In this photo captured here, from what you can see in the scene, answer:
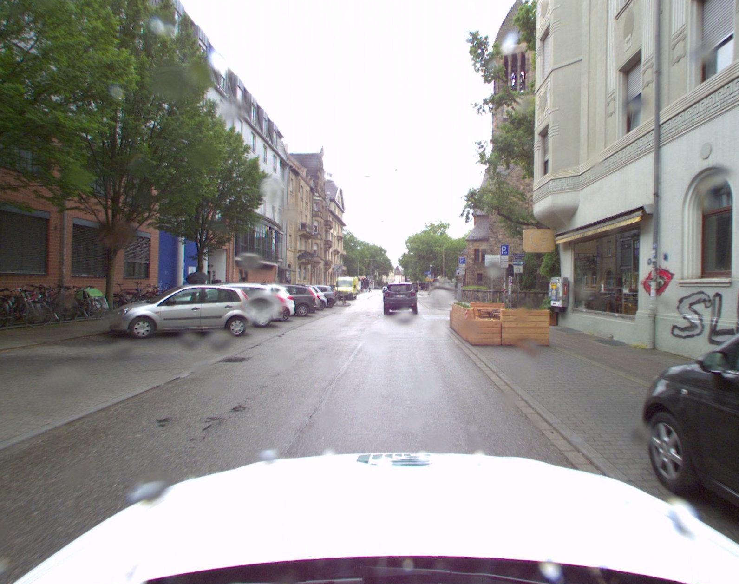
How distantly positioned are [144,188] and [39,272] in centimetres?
723

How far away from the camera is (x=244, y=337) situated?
13409mm

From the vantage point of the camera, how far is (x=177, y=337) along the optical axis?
42.9ft

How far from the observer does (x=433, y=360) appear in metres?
9.25

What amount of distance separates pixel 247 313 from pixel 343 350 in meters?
4.07

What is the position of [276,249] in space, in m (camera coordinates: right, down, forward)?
(-9.91, -4.50, 48.74)

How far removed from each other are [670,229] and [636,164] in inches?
90.6

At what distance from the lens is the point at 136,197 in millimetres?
15569

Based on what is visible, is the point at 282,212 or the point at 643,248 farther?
the point at 282,212

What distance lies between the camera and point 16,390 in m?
6.55

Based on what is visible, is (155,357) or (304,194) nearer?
(155,357)

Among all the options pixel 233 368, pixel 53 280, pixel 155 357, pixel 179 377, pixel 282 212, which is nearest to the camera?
pixel 179 377

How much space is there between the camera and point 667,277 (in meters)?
9.73

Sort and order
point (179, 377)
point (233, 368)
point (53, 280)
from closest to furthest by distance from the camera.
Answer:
point (179, 377)
point (233, 368)
point (53, 280)

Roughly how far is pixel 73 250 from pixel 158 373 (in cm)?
1520

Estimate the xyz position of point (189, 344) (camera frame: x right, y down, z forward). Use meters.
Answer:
(-4.70, 1.35, 12.03)

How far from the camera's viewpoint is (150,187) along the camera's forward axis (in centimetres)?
1770

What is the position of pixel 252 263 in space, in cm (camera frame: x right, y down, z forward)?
(-1103, -271, 4322)

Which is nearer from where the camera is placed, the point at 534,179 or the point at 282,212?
the point at 534,179

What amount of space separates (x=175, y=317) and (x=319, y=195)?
65453 millimetres

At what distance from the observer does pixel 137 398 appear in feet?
21.5

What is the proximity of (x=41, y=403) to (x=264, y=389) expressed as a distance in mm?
2789

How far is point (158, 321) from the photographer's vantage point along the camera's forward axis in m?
12.5
